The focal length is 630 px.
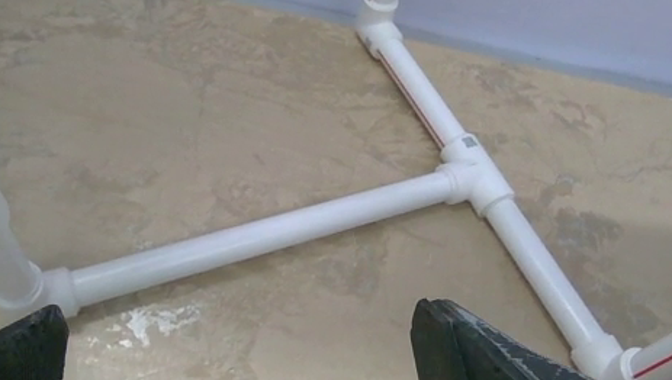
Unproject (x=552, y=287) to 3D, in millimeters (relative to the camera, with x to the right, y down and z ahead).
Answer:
(160, 74, 478)

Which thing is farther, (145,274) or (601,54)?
(601,54)

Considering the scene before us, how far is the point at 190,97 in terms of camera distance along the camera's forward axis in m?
0.538

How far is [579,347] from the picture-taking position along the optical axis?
46.0 centimetres

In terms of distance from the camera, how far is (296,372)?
1.379 feet

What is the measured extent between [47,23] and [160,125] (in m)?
0.158

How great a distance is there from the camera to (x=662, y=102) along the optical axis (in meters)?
0.670

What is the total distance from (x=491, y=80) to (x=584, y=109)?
0.096 meters

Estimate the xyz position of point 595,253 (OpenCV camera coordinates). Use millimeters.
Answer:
(215, 53, 537)

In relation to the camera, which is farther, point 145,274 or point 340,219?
point 340,219

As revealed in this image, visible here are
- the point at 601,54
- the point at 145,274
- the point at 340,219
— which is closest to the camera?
the point at 145,274

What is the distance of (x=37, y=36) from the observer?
54.1 cm

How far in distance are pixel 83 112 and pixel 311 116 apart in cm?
19.4

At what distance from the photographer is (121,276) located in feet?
1.324

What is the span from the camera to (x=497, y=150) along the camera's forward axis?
1.899 feet

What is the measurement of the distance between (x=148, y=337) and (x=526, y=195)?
338mm

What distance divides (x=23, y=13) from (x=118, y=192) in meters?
0.219

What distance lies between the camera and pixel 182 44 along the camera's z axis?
0.573m

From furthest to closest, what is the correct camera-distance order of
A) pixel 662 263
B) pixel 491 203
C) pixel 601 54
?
1. pixel 601 54
2. pixel 662 263
3. pixel 491 203

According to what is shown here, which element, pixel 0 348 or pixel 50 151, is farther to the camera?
pixel 50 151

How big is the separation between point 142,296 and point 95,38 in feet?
0.864

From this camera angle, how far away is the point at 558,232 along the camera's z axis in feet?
1.773

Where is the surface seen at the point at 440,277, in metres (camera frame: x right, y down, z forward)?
(0.079, 0.068, 0.489)
